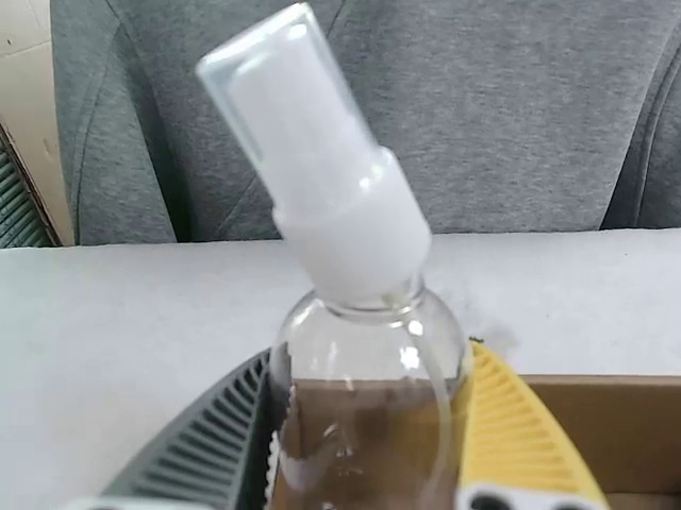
The spot at pixel x=436, y=191 is at a depth of 307mm.
The distance between the camera and the spot at pixel x=34, y=340 comes out to 227mm.
Going straight from the spot at pixel x=584, y=41 to the spot at pixel x=67, y=271 covers 314mm.
Relative to the camera, the spot at pixel x=148, y=397 sits at a depth of 201mm.
The spot at pixel x=152, y=303 sits 251mm from the camera.
From the lens, the spot at pixel x=584, y=41 is about 264mm away.
The spot at pixel x=67, y=271 sits 271mm from the camera.
Measured from the camera, the spot at pixel x=626, y=320 is 243mm away.
